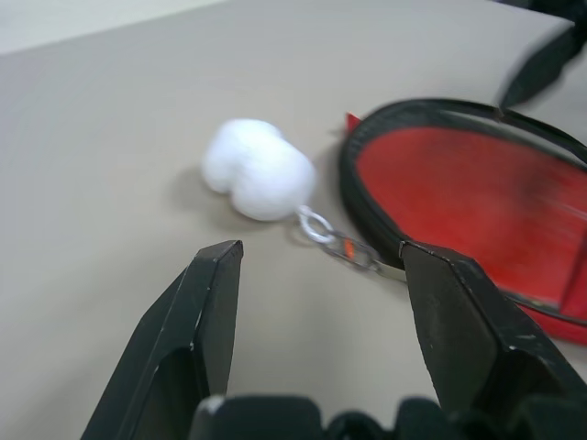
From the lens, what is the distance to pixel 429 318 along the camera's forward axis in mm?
84

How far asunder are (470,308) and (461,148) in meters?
0.225

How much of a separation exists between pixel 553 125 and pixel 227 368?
35.5 cm

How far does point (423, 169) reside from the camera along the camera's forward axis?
0.239m

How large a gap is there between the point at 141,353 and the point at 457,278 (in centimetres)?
6.1

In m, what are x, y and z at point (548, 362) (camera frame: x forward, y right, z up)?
(0.060, 0.043, -0.024)

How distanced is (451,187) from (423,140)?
4.9cm

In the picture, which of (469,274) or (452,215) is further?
(452,215)

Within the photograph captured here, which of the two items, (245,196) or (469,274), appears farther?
(245,196)

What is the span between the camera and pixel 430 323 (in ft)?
0.275

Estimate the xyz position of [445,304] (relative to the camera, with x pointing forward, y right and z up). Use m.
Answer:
(0.077, 0.032, -0.018)

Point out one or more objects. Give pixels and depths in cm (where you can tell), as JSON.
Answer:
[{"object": "table tennis paddle", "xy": [459, 201], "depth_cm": 22.2}, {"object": "short metal chain", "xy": [332, 242]}]

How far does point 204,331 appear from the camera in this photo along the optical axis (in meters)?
0.064

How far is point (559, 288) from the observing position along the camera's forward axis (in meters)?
0.181

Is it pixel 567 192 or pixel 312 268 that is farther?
pixel 567 192

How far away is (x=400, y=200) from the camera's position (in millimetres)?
213

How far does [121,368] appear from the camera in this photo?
0.197 ft

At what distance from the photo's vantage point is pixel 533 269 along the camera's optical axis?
7.47 inches
